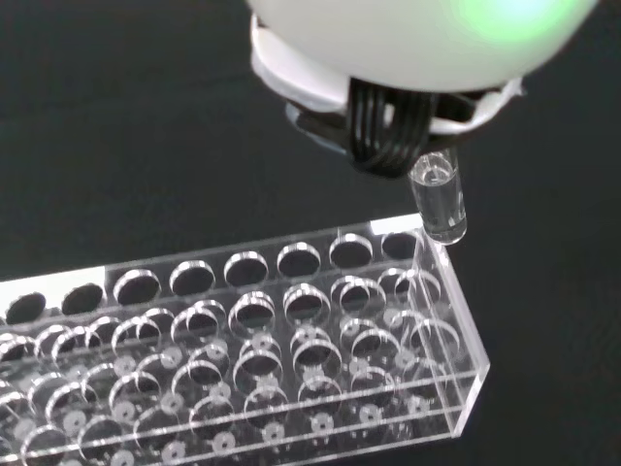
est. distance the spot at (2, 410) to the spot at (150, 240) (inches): 5
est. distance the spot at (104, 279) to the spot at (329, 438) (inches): 5
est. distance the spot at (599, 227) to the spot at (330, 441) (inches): 8
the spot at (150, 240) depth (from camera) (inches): 15
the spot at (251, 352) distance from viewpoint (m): 0.31
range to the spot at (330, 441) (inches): 11
